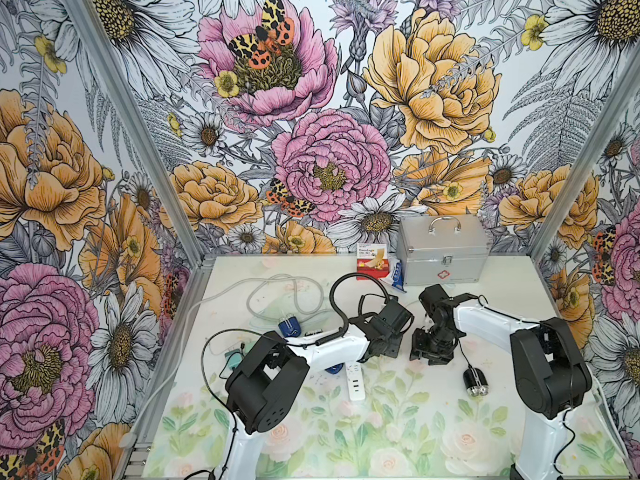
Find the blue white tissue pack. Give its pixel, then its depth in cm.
(395, 278), 112.1 cm
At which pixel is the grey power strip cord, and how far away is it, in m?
(229, 290), 1.143 m
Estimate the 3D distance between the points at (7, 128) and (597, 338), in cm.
135.5
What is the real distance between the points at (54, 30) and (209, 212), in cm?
53.8
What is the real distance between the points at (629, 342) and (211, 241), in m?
1.256
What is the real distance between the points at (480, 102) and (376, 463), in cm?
91.2
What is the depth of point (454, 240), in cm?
107.8
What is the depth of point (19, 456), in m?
0.603
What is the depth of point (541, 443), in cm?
58.7
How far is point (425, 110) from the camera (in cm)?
90.1
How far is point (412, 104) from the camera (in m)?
0.888
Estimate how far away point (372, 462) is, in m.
0.813
